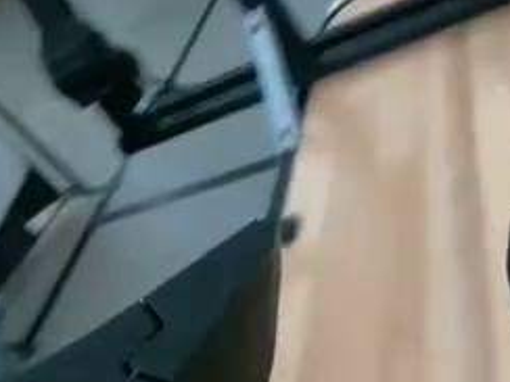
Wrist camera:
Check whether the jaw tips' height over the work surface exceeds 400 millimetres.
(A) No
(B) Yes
(A) No
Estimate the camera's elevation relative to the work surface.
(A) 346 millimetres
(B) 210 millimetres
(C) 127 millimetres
(A) 346 millimetres
